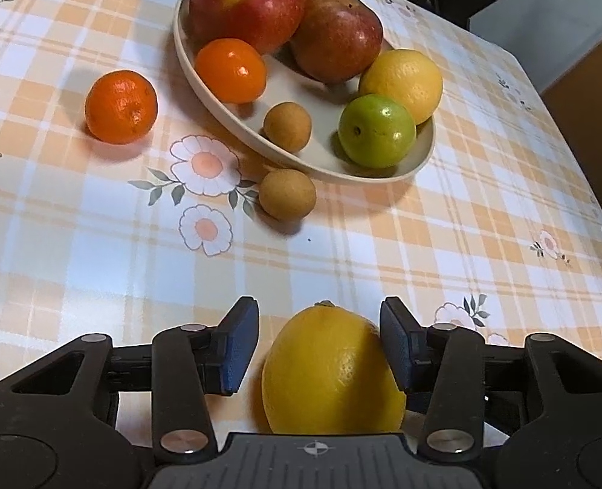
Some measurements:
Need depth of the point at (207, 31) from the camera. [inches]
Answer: 9 in
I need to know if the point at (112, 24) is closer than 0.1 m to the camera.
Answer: nope
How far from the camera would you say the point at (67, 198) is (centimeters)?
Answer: 18 cm
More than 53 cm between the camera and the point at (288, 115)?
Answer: nope
